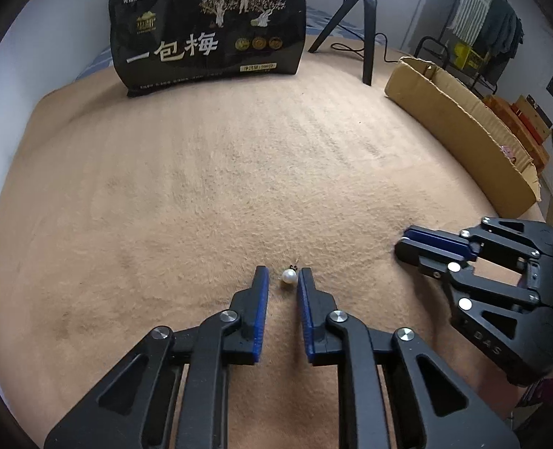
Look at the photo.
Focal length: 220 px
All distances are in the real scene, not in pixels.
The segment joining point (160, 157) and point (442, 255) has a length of 8.7 in.
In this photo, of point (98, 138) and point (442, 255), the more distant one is point (98, 138).
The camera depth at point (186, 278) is 4.8 in.
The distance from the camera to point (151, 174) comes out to 6.0 in.
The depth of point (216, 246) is 5.2 in.
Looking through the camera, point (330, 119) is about 8.0 in away.
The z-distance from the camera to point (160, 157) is 6.3 in.
